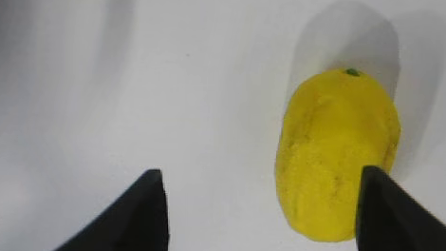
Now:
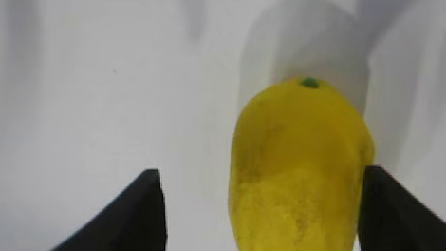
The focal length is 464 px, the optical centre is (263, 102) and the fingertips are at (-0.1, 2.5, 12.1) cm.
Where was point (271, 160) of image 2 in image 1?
[317, 128]
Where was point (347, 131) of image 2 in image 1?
[380, 111]
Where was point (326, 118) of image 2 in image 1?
[364, 99]
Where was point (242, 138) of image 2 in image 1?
[294, 110]
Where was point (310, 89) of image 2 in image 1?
[352, 77]
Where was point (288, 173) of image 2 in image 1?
[331, 139]
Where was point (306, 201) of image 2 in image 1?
[343, 162]
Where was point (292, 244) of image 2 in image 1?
[329, 198]
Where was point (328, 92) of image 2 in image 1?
[366, 80]
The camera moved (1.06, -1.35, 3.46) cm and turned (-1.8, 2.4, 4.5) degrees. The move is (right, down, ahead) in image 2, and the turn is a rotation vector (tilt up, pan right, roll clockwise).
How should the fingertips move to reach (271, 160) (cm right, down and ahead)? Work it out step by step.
Same point in image 1: (317, 128)
Lens distortion: small
Without the rotation = (317, 128) rotated by (1.8, -2.4, -4.5) degrees = (299, 110)
Disparity in y = 110 - 160 = -50 px
Pixels from centre = 110 - 102 = 8 px
Depth = (focal length · move down - pixels from centre · move ahead) / disparity = (464 · (-1.35) - 8 · 3.46) / (-50) = (-626.4 - 27.68) / (-50) = -654.08 / (-50) = 13.1 cm
Right of the camera = (x - centre x) · depth / focal length = (271 - 263) · 13.1 / 464 = 0.2 cm
Down from the camera = (y - centre y) · depth / focal length = (160 - 102) · 13.1 / 464 = 1.6 cm
Offset = (right, down, depth) - fingertips = (0.2, 1.6, 13.1) - (-0.1, 2.5, 12.1) = (0.3, -0.9, 1.0) cm
Is that point where the fingertips would close? maybe
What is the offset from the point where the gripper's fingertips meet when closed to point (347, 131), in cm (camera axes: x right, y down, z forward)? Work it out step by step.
Same point in image 1: (380, 111)
Lens distortion: small
Without the rotation = (380, 111) rotated by (1.8, -2.4, -4.5) degrees = (359, 88)
Disparity in y = 88 - 131 = -43 px
Pixels from centre = 88 - 102 = -14 px
Depth = (focal length · move down - pixels from centre · move ahead) / disparity = (464 · (-1.35) - (-14) · 3.46) / (-43) = (-626.4 - (-48.44)) / (-43) = -577.96 / (-43) = 13.4 cm
Right of the camera = (x - centre x) · depth / focal length = (347 - 263) · 13.4 / 464 = 2.4 cm
Down from the camera = (y - centre y) · depth / focal length = (131 - 102) · 13.4 / 464 = 0.8 cm
Offset = (right, down, depth) - fingertips = (2.4, 0.8, 13.4) - (-0.1, 2.5, 12.1) = (2.5, -1.7, 1.3) cm
Is that point where the fingertips would close? no
